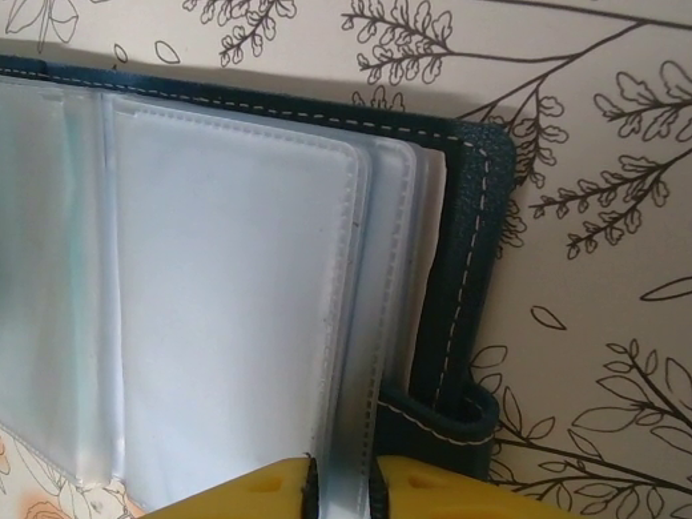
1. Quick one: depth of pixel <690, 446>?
7.4 cm
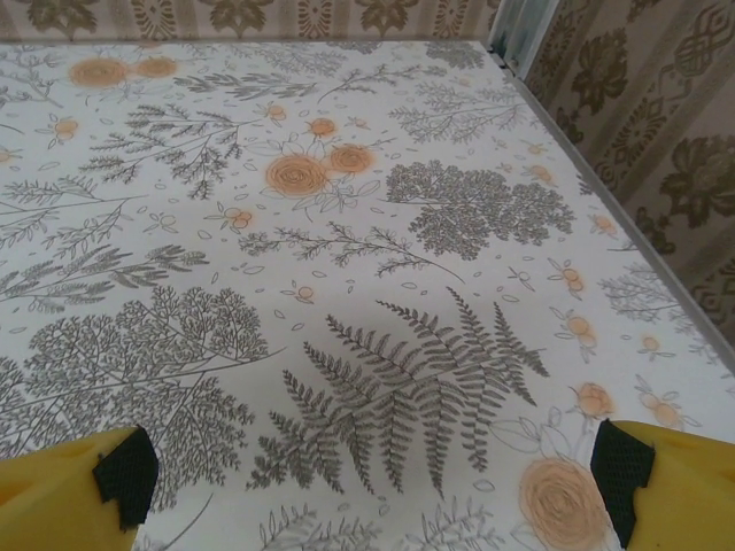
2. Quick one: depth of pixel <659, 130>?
35.0 cm
